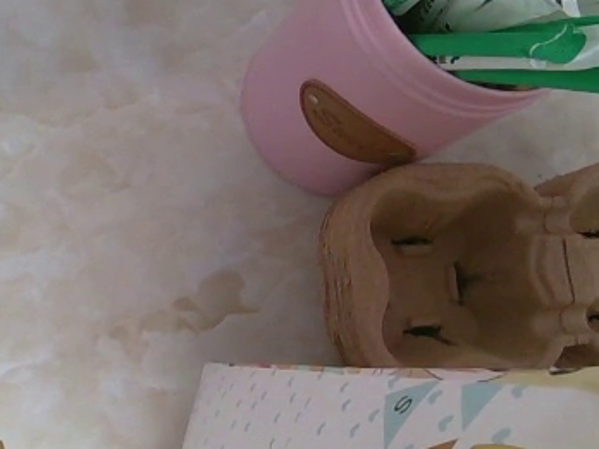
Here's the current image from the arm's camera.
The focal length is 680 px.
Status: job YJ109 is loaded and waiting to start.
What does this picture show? A pink container filled with green and white packets, a brown molded pulp carrier and a white patterned box sit on a pale marbled surface.
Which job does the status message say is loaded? The loaded job is YJ109.
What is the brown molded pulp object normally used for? Carrying drink cups
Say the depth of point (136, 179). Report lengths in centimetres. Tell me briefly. Looks like 35.1 cm.
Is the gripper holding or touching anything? No gripper is visible in the photo, and nothing is seen being held.
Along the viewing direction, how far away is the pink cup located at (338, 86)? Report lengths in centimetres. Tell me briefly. Roughly 28.1 cm.
